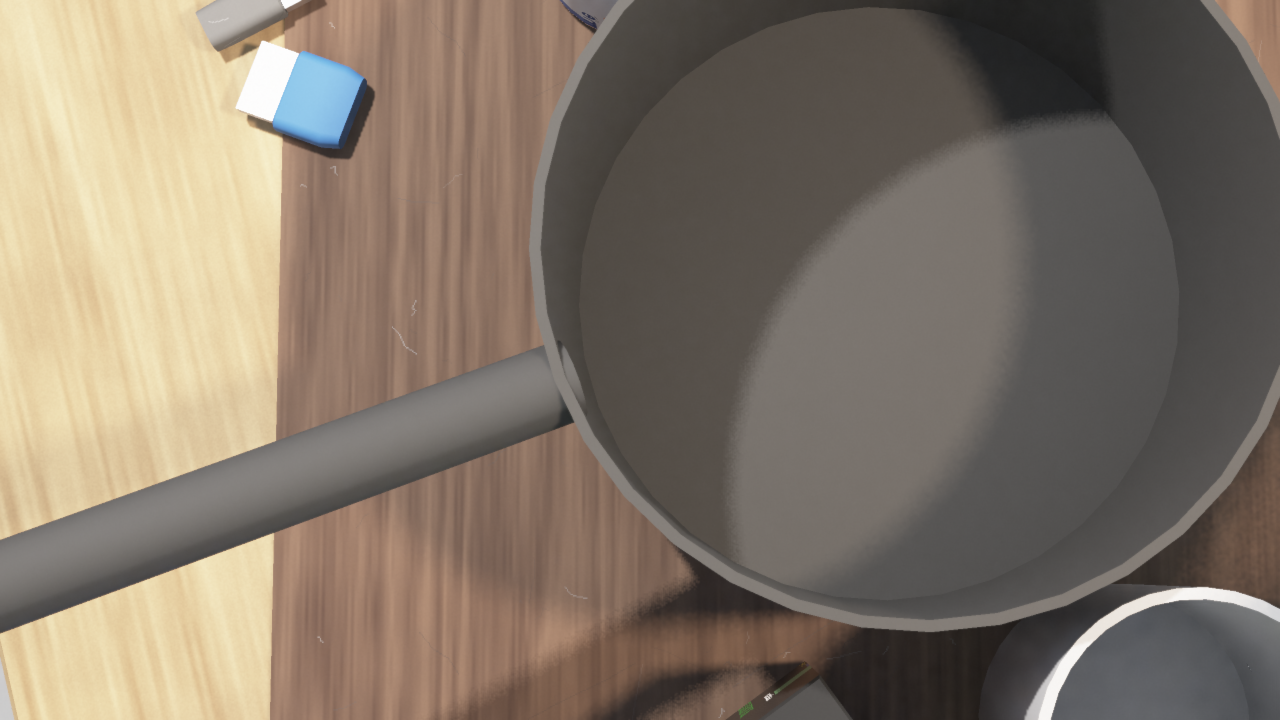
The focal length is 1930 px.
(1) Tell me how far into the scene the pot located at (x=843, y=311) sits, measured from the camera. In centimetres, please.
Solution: 60.7
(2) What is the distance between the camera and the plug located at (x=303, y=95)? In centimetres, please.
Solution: 61.3
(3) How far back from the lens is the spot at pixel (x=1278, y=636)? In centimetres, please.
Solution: 51.7
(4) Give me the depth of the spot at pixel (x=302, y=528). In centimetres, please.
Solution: 60.9
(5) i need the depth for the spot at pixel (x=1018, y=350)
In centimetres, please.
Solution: 60.4
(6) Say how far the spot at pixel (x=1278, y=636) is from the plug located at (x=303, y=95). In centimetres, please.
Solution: 33.4
